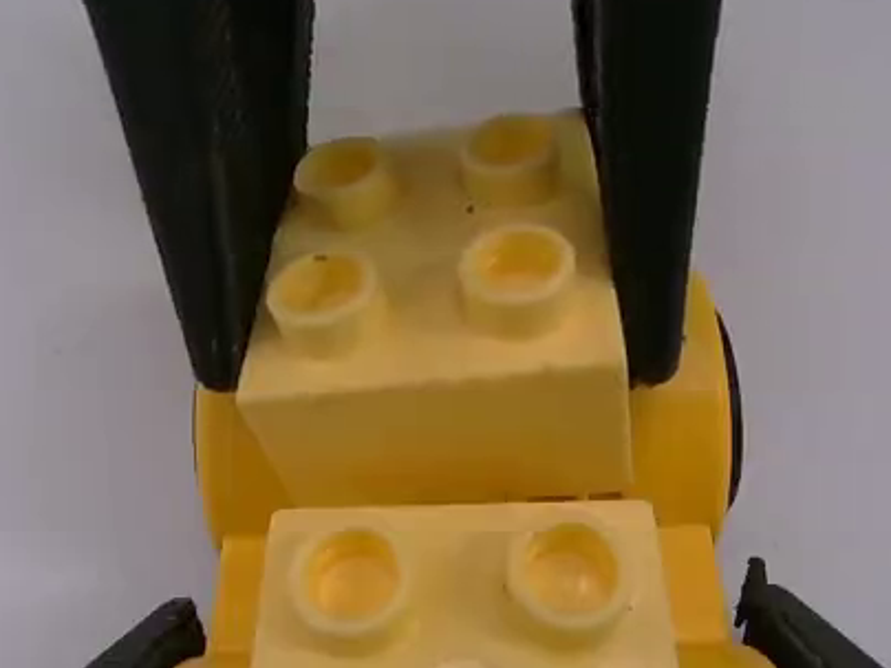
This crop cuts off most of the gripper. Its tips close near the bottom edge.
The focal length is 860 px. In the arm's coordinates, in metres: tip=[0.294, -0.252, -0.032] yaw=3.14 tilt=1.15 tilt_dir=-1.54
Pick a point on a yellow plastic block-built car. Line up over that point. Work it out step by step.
Yellow plastic block-built car: at (473, 428)
Spot straight below the gripper: (473, 640)
Error right in the picture: about 0.003 m
Error up in the picture: about 0.006 m
Picture right, in the arm's axes = (cos(yaw), sin(yaw)) = (cos(3.14), sin(3.14)) = (-1.000, 0.002)
Picture up, in the arm's axes = (-sin(yaw), cos(yaw)) = (-0.002, -1.000)
Move = error right * picture right + error up * picture up = 0.003 * (-1.000, 0.002) + 0.006 * (-0.002, -1.000) = (-0.003, -0.006) m
Target = tip + move = (0.294, -0.252) + (-0.003, -0.006) = (0.291, -0.258) m
Length of the move = sqrt((-0.003)^2 + (-0.006)^2) = 0.007 m
Already lined up (within 0.02 m)? 0.007 < 0.02, so yes
